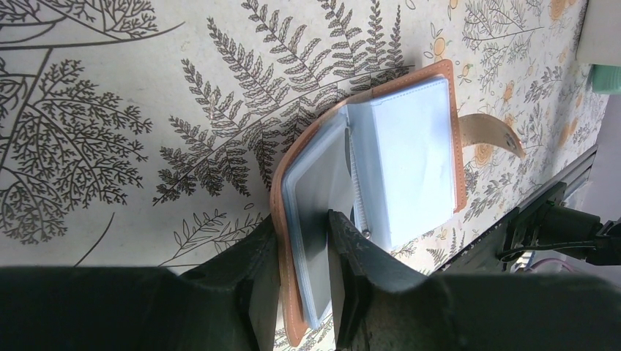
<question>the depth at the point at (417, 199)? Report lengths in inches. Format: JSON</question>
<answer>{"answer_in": 7.7}</answer>
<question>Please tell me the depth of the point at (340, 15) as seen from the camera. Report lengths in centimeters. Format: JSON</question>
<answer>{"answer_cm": 15.0}</answer>
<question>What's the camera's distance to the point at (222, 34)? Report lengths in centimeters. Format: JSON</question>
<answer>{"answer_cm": 11.8}</answer>
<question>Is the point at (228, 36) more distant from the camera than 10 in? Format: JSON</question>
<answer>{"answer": false}</answer>
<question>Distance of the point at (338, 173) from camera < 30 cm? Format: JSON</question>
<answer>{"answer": true}</answer>
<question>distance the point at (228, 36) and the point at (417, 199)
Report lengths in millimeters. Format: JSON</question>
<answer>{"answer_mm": 141}</answer>
